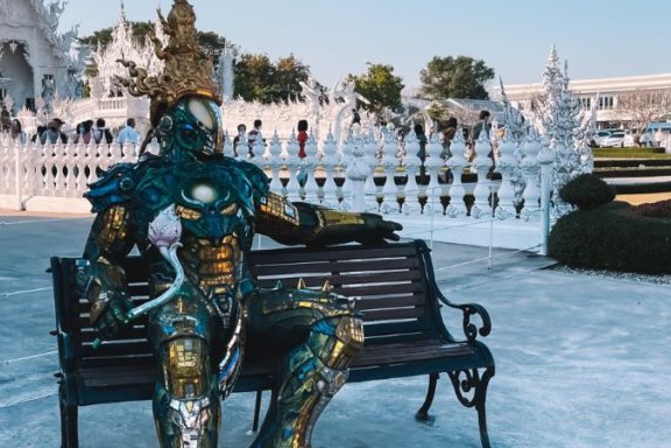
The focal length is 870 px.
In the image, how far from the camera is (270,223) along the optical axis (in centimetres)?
404

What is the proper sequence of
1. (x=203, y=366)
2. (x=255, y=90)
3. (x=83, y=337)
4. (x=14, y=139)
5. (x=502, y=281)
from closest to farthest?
(x=203, y=366)
(x=83, y=337)
(x=502, y=281)
(x=14, y=139)
(x=255, y=90)

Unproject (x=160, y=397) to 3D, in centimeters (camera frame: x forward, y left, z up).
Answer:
(314, 64, -63)

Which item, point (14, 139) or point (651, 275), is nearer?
point (651, 275)

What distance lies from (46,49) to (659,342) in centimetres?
3993

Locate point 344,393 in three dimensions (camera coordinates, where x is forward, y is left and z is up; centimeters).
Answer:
(503, -5, -98)

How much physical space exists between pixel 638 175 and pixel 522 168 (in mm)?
12515

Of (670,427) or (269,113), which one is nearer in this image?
(670,427)

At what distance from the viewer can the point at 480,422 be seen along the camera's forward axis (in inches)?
156

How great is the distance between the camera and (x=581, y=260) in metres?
9.40

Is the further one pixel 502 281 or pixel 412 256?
pixel 502 281

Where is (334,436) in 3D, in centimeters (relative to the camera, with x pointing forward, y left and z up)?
(431, 0, -105)

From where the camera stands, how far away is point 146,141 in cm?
402

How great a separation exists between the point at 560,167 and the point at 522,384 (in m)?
8.55

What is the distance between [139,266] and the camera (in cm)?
386

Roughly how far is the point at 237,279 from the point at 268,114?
2531 cm

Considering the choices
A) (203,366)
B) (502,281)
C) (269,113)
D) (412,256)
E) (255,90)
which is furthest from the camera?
(255,90)

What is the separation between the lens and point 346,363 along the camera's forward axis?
3495 mm

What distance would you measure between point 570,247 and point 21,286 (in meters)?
5.67

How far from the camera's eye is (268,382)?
11.7 ft

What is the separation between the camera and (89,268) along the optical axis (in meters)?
3.52

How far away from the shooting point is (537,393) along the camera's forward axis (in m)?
5.09

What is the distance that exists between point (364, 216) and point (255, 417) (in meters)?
1.16
